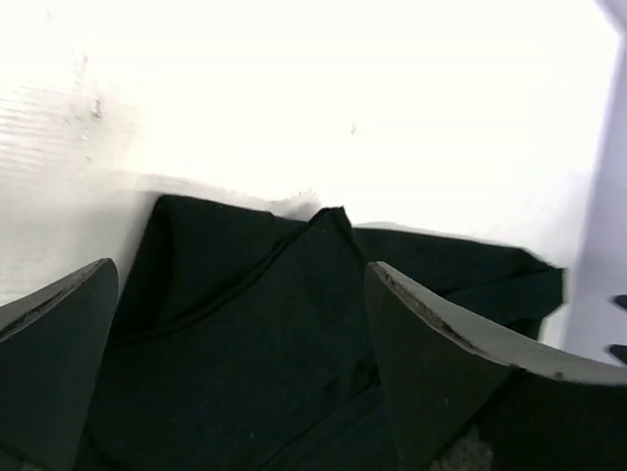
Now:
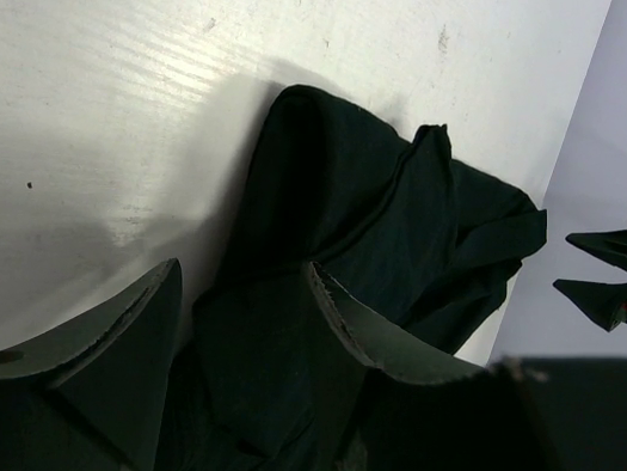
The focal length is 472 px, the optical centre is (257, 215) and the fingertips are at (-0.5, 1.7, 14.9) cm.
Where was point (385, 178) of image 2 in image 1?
[257, 259]
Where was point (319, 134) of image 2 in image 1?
[172, 232]
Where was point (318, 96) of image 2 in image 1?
[173, 203]
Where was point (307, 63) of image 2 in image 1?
[190, 174]
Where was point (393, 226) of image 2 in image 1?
[274, 297]
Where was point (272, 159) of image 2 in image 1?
[147, 251]
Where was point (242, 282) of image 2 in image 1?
[112, 347]
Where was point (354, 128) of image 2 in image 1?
[208, 224]
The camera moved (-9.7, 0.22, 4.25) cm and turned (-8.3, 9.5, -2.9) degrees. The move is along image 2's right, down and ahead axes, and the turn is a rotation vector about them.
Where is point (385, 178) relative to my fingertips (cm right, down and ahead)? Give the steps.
In image 1: (257, 259)
Lens distortion: small
Without the rotation = (257, 259) rotated by (8.3, -9.5, 2.9) degrees = (178, 188)
Parallax in x = 178 - 385 = -207 px
Pixels from centre = 178 - 257 = -79 px
Depth = (focal length × move right - pixels from centre × move ahead) / parallax = (472 × (-9.7) - (-79) × 4.25) / (-207) = (-4578.4 - (-335.75)) / (-207) = -4242.65 / (-207) = 20.5 cm
Right of the camera = (x - centre x) × depth / focal length = (385 - 257) × 20.5 / 472 = 5.6 cm
Down from the camera = (y - centre y) × depth / focal length = (178 - 215) × 20.5 / 472 = -1.6 cm
From the fingertips = (right, down, depth) - fingertips = (5.6, -1.6, 20.5) - (-0.5, 1.7, 14.9) = (6.1, -3.3, 5.6) cm
Would the fingertips close on that exact spot? no
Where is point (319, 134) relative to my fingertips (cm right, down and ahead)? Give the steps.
In image 1: (172, 232)
Lens distortion: small
Without the rotation = (172, 232) rotated by (8.3, -9.5, 2.9) degrees = (88, 156)
Parallax in x = 88 - 319 = -231 px
Pixels from centre = 88 - 257 = -169 px
Depth = (focal length × move right - pixels from centre × move ahead) / parallax = (472 × (-9.7) - (-169) × 4.25) / (-231) = (-4578.4 - (-718.25)) / (-231) = -3860.15 / (-231) = 16.7 cm
Right of the camera = (x - centre x) × depth / focal length = (319 - 257) × 16.7 / 472 = 2.2 cm
Down from the camera = (y - centre y) × depth / focal length = (134 - 215) × 16.7 / 472 = -2.9 cm
From the fingertips = (right, down, depth) - fingertips = (2.2, -2.9, 16.7) - (-0.5, 1.7, 14.9) = (2.7, -4.6, 1.8) cm
Would the fingertips close on that exact spot? no
